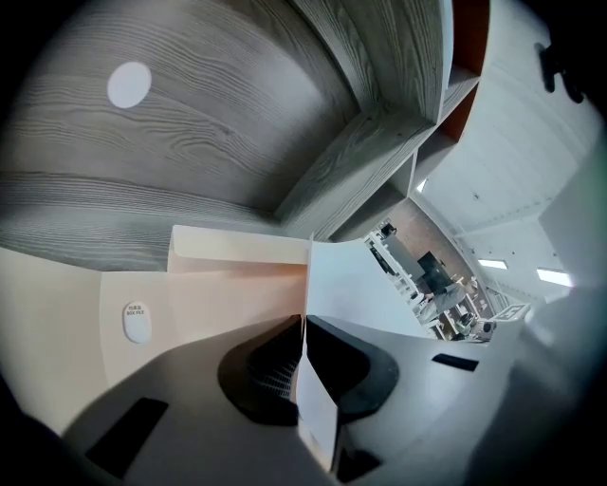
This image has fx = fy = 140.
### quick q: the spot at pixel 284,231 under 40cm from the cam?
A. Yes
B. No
A. Yes

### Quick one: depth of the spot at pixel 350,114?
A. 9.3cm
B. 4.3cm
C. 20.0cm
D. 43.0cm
C. 20.0cm

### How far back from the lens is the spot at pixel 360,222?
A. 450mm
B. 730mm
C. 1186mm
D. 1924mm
A. 450mm

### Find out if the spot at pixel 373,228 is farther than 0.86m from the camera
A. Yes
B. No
B. No

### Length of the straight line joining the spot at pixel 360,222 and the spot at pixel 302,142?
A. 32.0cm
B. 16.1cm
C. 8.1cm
A. 32.0cm

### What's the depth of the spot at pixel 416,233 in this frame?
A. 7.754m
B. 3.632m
B. 3.632m

